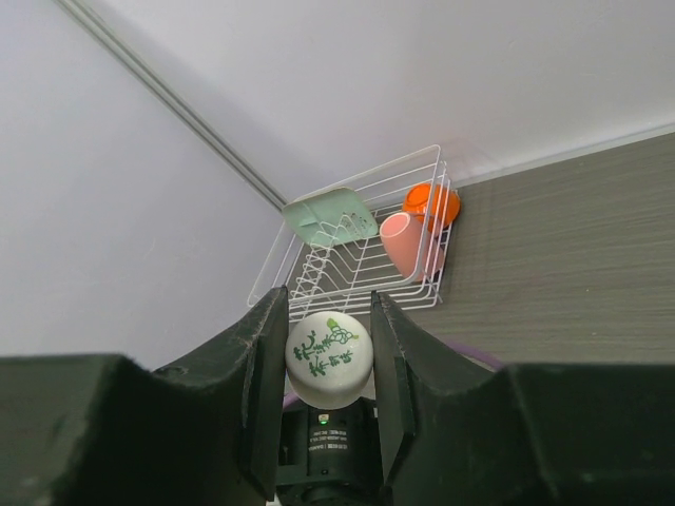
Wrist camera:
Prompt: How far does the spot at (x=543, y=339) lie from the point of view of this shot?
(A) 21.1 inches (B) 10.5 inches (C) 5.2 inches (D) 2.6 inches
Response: (A)

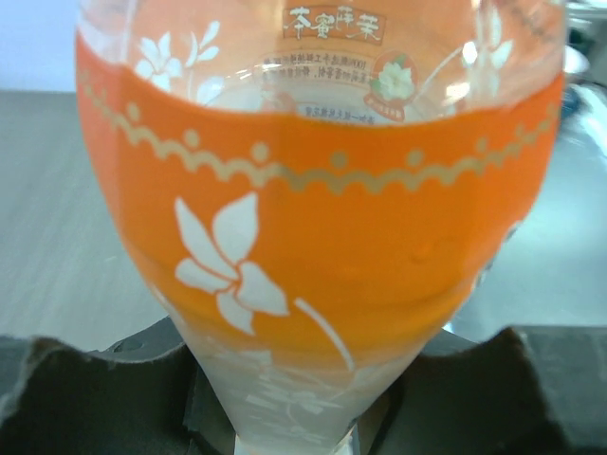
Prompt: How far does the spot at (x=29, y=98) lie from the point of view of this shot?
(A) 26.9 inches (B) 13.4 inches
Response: (A)

